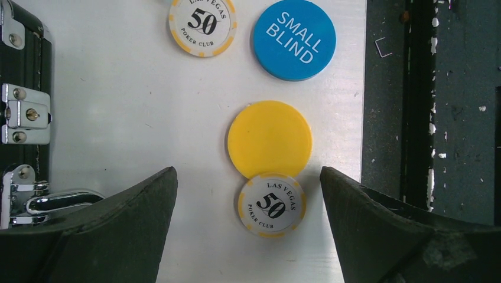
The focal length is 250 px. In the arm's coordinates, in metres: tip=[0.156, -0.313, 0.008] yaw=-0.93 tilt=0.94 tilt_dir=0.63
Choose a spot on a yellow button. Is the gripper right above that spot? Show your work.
Yellow button: at (270, 132)
Where the gripper would land: (249, 172)
Error right in the image ≈ 0.012 m
Error up in the image ≈ 0.023 m
Image right, in the arm's axes = (cos(yaw), sin(yaw)) = (cos(-0.93), sin(-0.93)) = (0.598, -0.802)
Image up, in the arm's axes = (-sin(yaw), cos(yaw)) = (0.802, 0.598)
Move = error right · image right + error up · image up = 0.012 · (0.598, -0.802) + 0.023 · (0.802, 0.598) = (0.026, 0.004) m
Goal = tip + move = (0.156, -0.313) + (0.026, 0.004) = (0.182, -0.309) m
Distance to move = √(0.026² + 0.004²) = 0.026 m
Lined up (within 0.02 m)? 0.026 ≥ 0.02, so no
